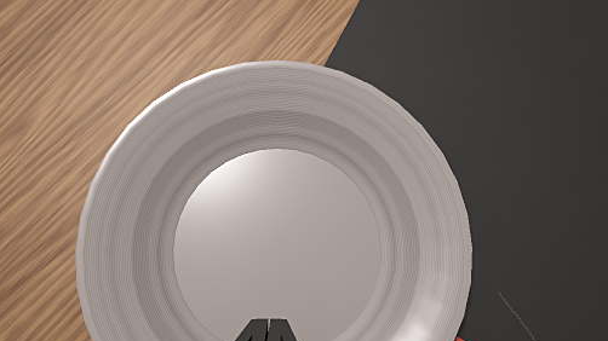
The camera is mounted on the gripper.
(1) Please report the distance between the lens and pixel (356, 33).
Solution: 9.5 inches
(2) Give the depth of the plate at (274, 236) relative to the camera.
Solution: 8.6 inches
(3) Depth reading at pixel (153, 143)?
Solution: 8.3 inches
(4) What depth would a depth sensor at the camera report for pixel (269, 317)?
Solution: 8.4 inches
(5) camera to pixel (5, 166) distance pls
Solution: 8.8 inches
(6) camera to pixel (69, 24) distance pls
Solution: 9.3 inches
